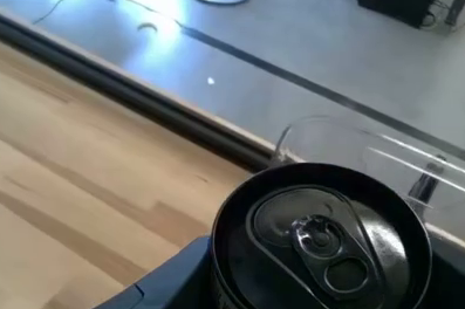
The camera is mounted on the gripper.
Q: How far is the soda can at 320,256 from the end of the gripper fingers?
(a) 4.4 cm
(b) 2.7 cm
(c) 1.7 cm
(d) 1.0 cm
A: (b)
